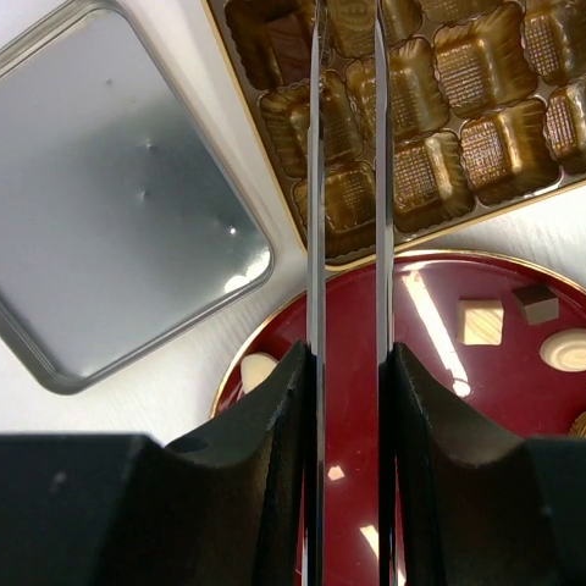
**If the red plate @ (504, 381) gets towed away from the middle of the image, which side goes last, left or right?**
Left.

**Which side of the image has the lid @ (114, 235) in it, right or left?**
Left.

